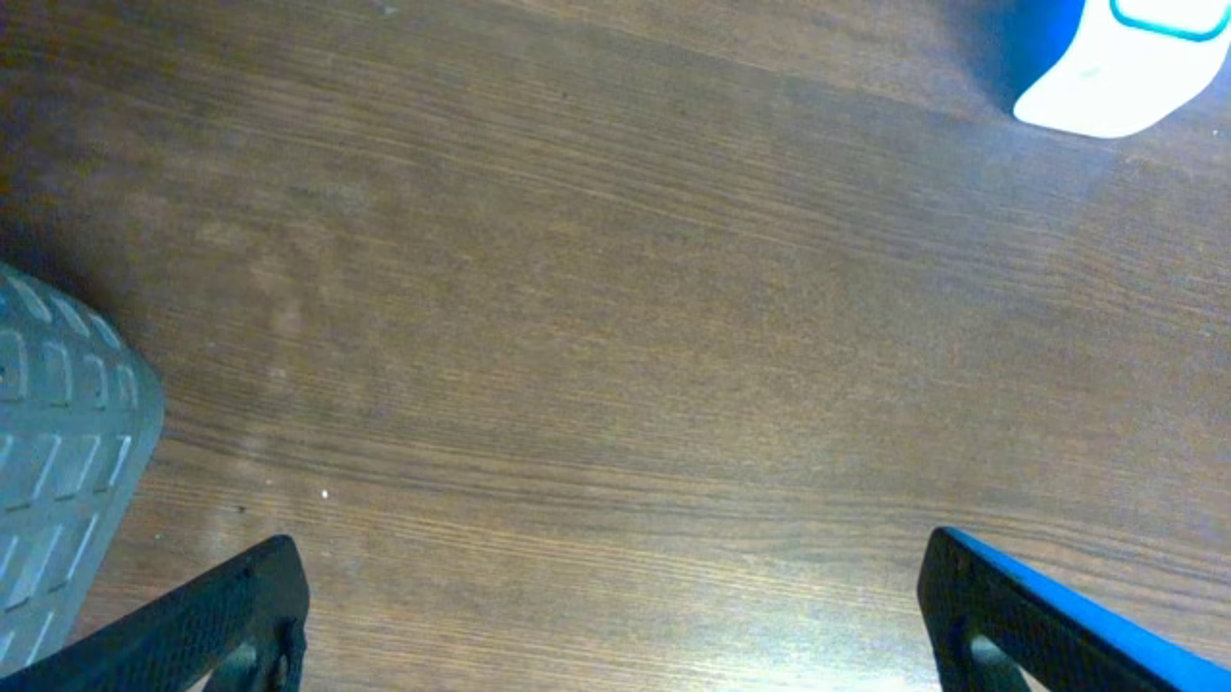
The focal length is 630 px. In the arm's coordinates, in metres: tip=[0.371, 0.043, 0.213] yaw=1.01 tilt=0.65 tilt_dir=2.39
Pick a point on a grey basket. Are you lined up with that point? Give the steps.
Grey basket: pixel (79, 385)
Where the gripper would land if it went straight down: (551, 492)
Offset right in the picture ≈ -0.165 m
Offset up in the picture ≈ 0.039 m
Picture right, in the arm's axes = (cos(yaw), sin(yaw)) = (cos(1.01), sin(1.01)) = (0.532, 0.847)
Picture up, in the arm's axes = (-sin(yaw), cos(yaw)) = (-0.847, 0.532)
Move = offset right * picture right + offset up * picture up = -0.165 * (0.532, 0.847) + 0.039 * (-0.847, 0.532) = (-0.121, -0.119) m
Goal = tip + move = (0.371, 0.043) + (-0.121, -0.119) = (0.250, -0.076) m
Length of the move = sqrt((-0.121)^2 + (-0.119)^2) = 0.170 m
Lined up (within 0.02 m)? 0.170 >= 0.02, so no
